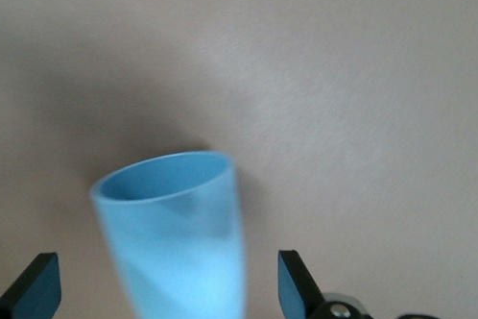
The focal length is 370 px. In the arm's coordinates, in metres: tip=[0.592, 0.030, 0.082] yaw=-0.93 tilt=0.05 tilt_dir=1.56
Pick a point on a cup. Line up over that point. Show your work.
Cup: pixel (169, 210)
Going straight down, the gripper lands at: (171, 251)
Gap right in the picture ≈ -0.001 m
Gap up in the picture ≈ 0.020 m
Picture right, in the arm's axes = (cos(yaw), sin(yaw)) = (cos(-0.93), sin(-0.93)) = (0.598, -0.802)
Picture up, in the arm's axes = (-sin(yaw), cos(yaw)) = (0.802, 0.598)
Move = gap right × picture right + gap up × picture up = -0.001 × (0.598, -0.802) + 0.020 × (0.802, 0.598) = (0.015, 0.013) m
Target = tip + move = (0.592, 0.030) + (0.015, 0.013) = (0.607, 0.043) m
Length of the move = √(0.015² + 0.013²) = 0.01985 m
Lined up before moving (within 0.02 m)? 0.01985 < 0.02, so yes
